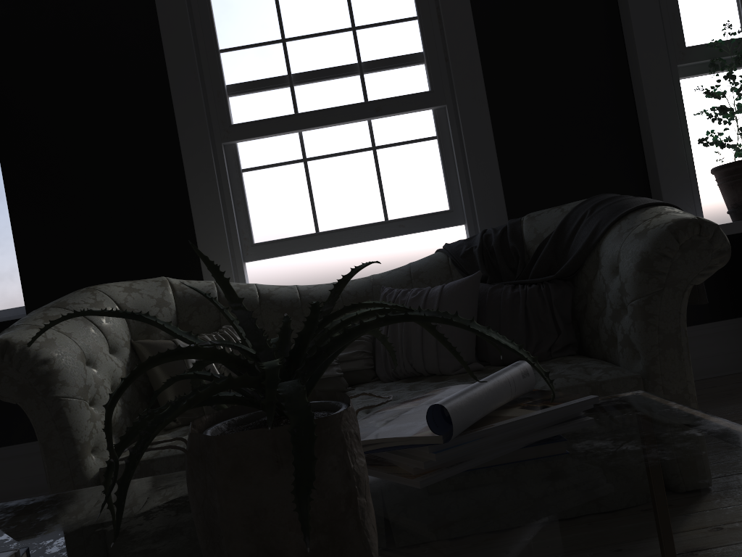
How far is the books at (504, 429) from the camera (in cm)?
108.6
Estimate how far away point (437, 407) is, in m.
1.022
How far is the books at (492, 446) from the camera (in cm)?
109.5
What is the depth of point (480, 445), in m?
1.087
